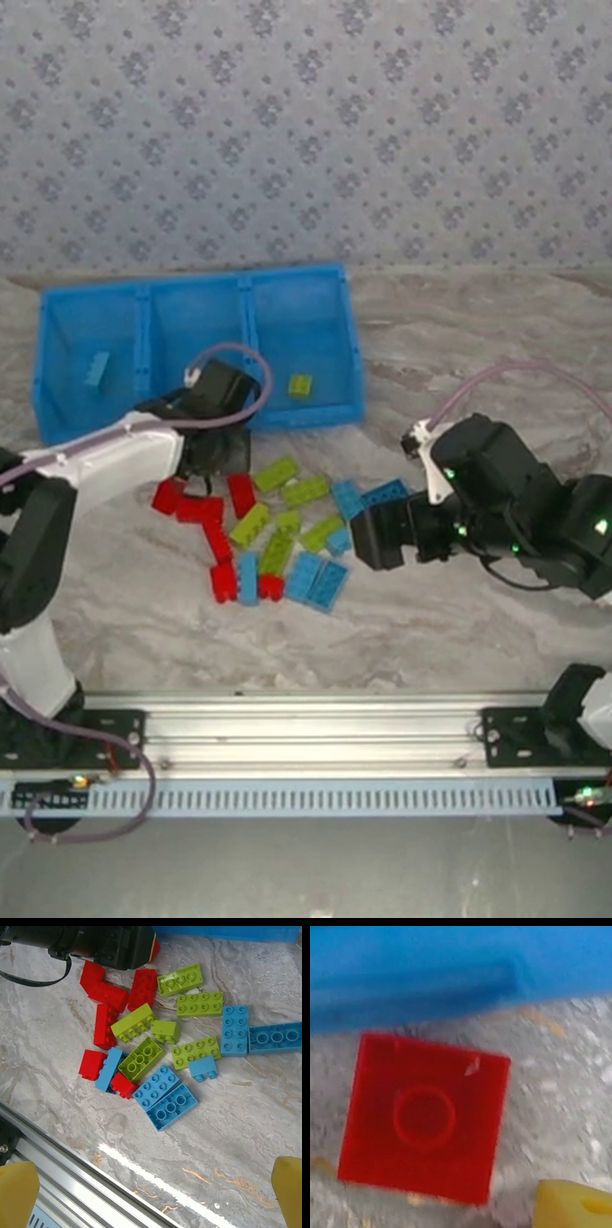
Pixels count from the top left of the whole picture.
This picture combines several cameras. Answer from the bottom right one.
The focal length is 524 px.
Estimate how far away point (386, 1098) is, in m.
0.110
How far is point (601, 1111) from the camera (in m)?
0.131
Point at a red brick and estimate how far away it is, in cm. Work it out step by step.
Location: (426, 1116)
Edges: (349, 1105), (498, 1131)
Size in the image = √((498 − 349)² + (1131 − 1105)²) = 151 px
Actual size ≈ 3.1 cm
Depth = focal length × actual size ÷ size in the image = 524 × 3.1 ÷ 151 = 10.8 cm
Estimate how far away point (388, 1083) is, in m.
0.110
